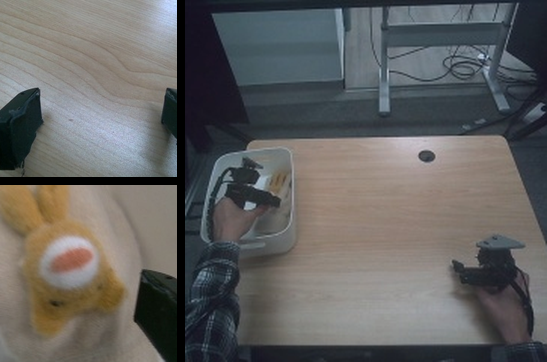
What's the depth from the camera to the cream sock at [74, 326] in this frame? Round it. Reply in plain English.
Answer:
It's about 0.11 m away.
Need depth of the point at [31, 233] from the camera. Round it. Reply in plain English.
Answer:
Around 0.10 m.
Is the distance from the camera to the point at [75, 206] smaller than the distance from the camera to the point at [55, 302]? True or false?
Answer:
false
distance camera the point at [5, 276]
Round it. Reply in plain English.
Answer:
Somewhere near 0.10 m.
